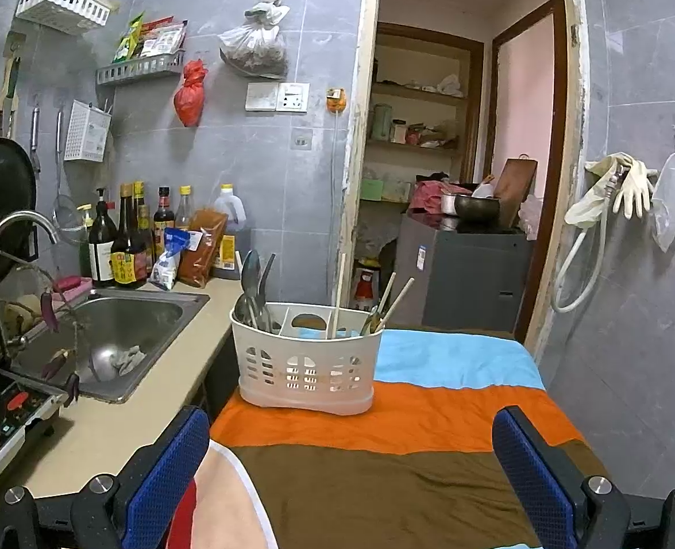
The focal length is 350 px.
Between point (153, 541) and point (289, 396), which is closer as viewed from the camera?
point (153, 541)

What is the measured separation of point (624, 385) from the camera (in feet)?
2.440

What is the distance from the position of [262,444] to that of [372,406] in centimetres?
16.8

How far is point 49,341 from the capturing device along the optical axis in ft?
1.744

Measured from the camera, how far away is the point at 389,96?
2.141 metres

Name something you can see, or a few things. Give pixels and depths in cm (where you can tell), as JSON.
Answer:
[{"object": "white slotted utensil caddy", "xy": [307, 364], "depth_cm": 41.2}, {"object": "striped cloth", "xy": [403, 498], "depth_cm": 30.7}, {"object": "steel sink", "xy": [116, 331], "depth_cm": 76.4}, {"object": "doorway", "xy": [461, 181]}]

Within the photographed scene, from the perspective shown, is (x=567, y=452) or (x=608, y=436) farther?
(x=608, y=436)

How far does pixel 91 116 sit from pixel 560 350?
168.1 centimetres

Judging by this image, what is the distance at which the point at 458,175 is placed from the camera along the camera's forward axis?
7.156ft

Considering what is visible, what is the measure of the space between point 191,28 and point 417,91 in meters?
1.637

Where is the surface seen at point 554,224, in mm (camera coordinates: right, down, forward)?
(739, -190, 1042)

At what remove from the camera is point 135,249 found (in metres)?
0.800

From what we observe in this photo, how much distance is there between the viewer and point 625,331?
78.3cm

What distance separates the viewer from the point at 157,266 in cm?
83.5

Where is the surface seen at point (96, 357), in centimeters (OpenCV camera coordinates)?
(-60.2, 18.8, 71.1)

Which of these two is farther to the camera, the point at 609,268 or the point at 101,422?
the point at 609,268

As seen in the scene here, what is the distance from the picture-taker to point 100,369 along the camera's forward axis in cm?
68.3

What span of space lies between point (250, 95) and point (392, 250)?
4.192ft
